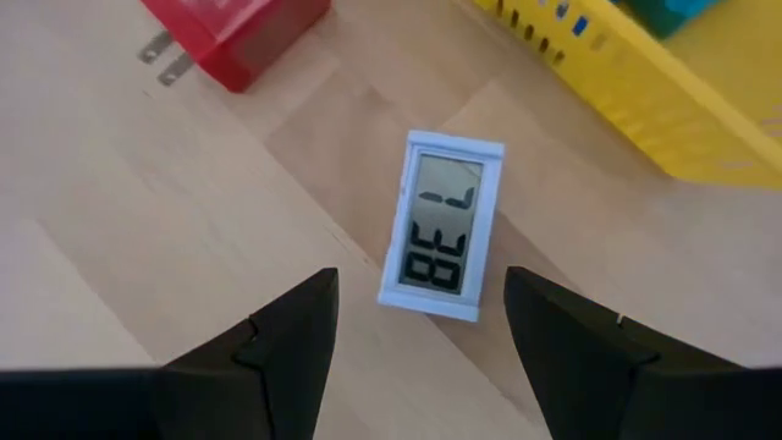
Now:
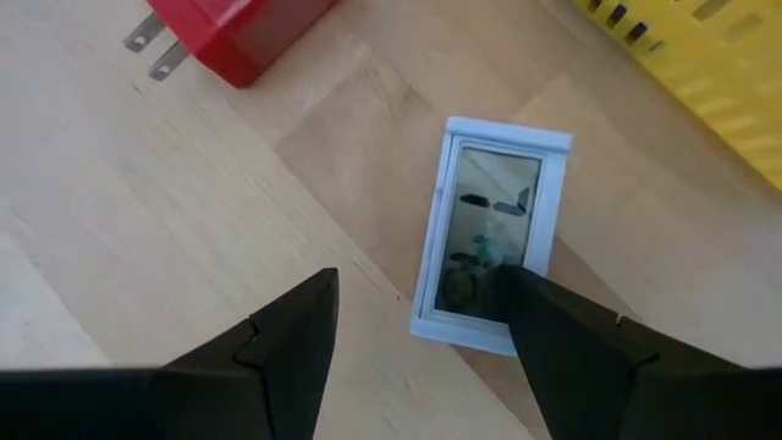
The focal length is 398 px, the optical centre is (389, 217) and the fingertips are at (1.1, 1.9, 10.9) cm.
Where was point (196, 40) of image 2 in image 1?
[200, 53]
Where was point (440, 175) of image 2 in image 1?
[403, 177]
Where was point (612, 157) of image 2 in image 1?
[538, 147]
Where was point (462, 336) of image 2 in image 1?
[427, 305]
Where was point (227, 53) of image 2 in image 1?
[226, 63]
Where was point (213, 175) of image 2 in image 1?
[213, 166]
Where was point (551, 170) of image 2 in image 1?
[490, 172]
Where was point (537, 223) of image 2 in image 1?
[479, 214]
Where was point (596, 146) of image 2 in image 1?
[525, 138]
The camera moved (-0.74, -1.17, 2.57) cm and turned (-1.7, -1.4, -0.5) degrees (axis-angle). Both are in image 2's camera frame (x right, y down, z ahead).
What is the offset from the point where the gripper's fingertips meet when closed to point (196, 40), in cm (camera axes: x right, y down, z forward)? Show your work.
Match in image 1: (200, 53)
Lens distortion: small
Corrected for the turn = (200, 53) rotated by (1.7, 1.4, 0.5) degrees = (211, 39)
Disparity in x = 211 − 196 = 15 px
Pixels from centre = 211 − 389 = -178 px
Depth = (focal length × move right − pixels from centre × move ahead) / disparity = (398 × (-0.74) − (-178) × 2.57) / 15 = (-294.52 − (-457.46)) / 15 = 162.94 / 15 = 10.9 cm
Right of the camera = (x − centre x) × depth / focal length = (196 − 389) × 10.9 / 398 = -5.3 cm
Down from the camera = (y − centre y) × depth / focal length = (40 − 217) × 10.9 / 398 = -4.8 cm
Offset = (right, down, depth) − fingertips = (-5.3, -4.8, 10.9) − (1.1, 1.9, 10.9) = (-6.4, -6.7, 0.0) cm
Is that point where the fingertips would close? no
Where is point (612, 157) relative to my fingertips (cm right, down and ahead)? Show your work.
Match in image 1: (538, 147)
Lens distortion: small
Corrected for the turn = (538, 147) rotated by (1.7, 1.4, 0.5) degrees = (551, 135)
Disparity in x = 551 − 612 = -61 px
Pixels from centre = 551 − 389 = 162 px
Depth = (focal length × move right − pixels from centre × move ahead) / disparity = (398 × (-0.74) − 162 × 2.57) / (-61) = (-294.52 − 416.34) / (-61) = -710.86 / (-61) = 11.7 cm
Right of the camera = (x − centre x) × depth / focal length = (612 − 389) × 11.7 / 398 = 6.6 cm
Down from the camera = (y − centre y) × depth / focal length = (157 − 217) × 11.7 / 398 = -1.8 cm
Offset = (right, down, depth) − fingertips = (6.6, -1.8, 11.7) − (1.1, 1.9, 10.9) = (5.5, -3.7, 0.8) cm
Is that point where the fingertips would close? no
